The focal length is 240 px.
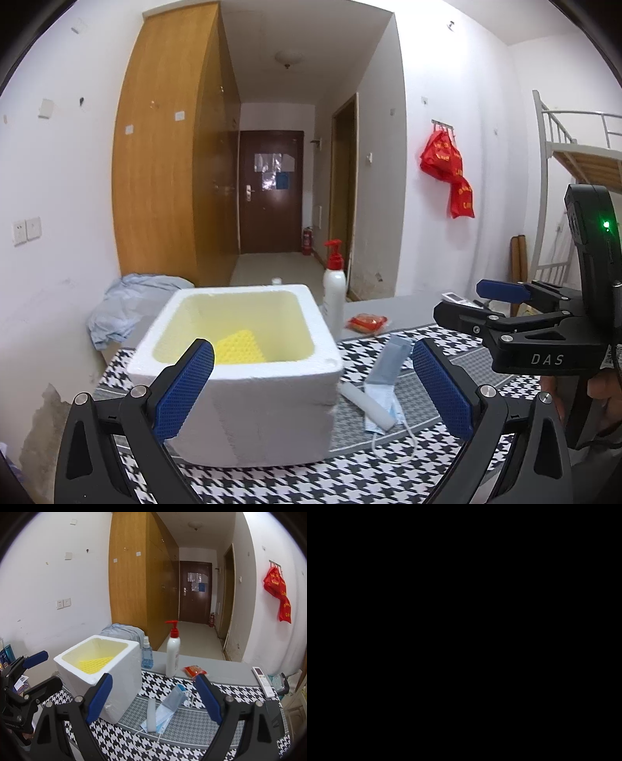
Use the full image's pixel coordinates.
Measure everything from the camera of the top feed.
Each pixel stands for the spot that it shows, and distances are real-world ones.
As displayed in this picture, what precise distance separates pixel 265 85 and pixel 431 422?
3671 millimetres

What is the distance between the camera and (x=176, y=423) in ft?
0.201

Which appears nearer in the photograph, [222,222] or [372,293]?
[372,293]

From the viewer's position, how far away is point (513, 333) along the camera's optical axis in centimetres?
8.7

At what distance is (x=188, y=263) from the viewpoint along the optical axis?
4.383 ft

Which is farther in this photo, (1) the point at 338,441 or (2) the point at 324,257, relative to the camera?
(2) the point at 324,257

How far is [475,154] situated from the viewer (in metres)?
1.417

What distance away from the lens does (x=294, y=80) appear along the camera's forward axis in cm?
257.8

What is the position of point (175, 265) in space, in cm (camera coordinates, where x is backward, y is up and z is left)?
(-132.2, -7.1, 83.6)

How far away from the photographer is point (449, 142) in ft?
4.132

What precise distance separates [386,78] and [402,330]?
1778 millimetres

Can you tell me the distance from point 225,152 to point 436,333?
258.2 centimetres

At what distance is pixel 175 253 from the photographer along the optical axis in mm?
1304

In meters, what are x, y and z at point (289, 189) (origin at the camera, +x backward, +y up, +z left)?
(-3.835, 1.026, 0.349)

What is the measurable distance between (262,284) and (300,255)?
50.11 inches

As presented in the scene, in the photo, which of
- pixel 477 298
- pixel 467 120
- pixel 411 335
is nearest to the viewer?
pixel 411 335

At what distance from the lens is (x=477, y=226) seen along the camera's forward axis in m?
1.571

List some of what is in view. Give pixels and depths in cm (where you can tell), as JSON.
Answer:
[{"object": "yellow mesh sponge", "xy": [237, 348]}, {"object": "red snack packet", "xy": [367, 322], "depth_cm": 48.5}, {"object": "pump bottle", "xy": [334, 287], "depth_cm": 41.9}, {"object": "white foam box", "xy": [248, 372], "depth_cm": 15.3}, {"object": "blue face mask", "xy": [383, 388], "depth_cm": 31.0}, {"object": "white foam strip", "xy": [367, 404], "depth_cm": 27.5}]
